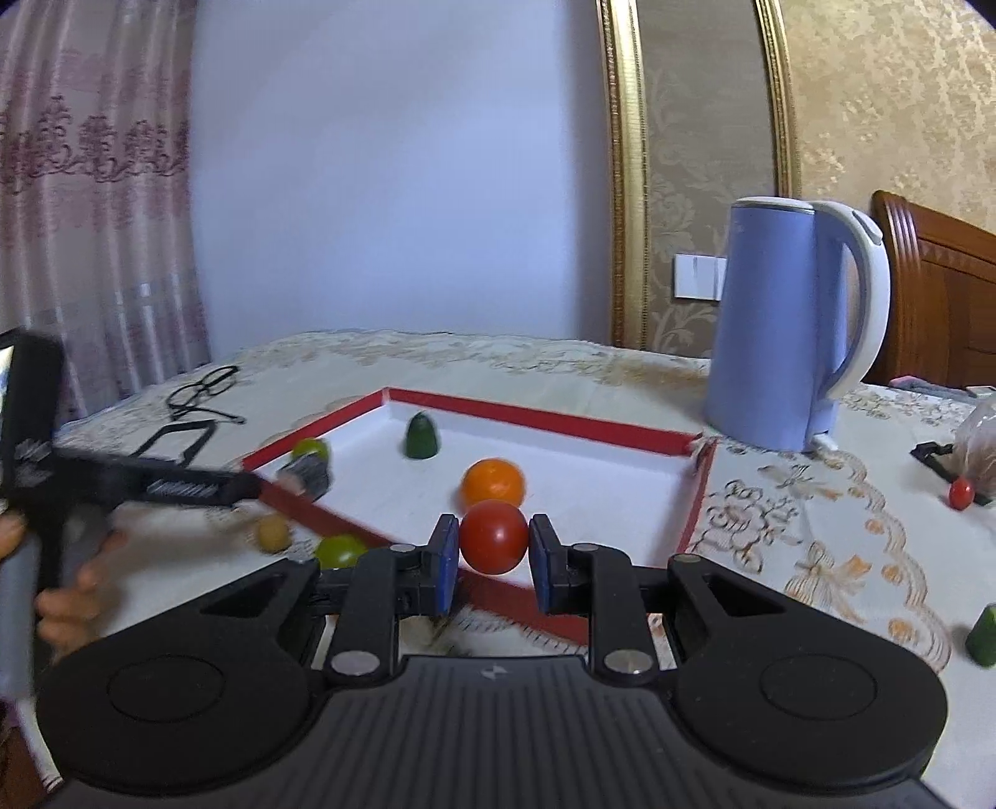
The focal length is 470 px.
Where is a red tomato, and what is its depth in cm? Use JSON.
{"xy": [492, 529], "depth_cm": 12.6}
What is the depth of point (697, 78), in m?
0.700
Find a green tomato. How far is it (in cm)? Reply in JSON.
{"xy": [337, 551], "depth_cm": 24.3}
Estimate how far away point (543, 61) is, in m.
0.824
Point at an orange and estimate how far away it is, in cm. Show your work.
Location: (492, 478)
Edge pixels: (461, 483), (524, 482)
Span in pixels = √((524 − 461)² + (483 − 482)²) = 63 px
Physical span ≈ 4.2 cm
Depth = focal length × physical span ÷ span in pixels = 470 × 4.2 ÷ 63 = 31.3 cm
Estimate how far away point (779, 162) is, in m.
0.714
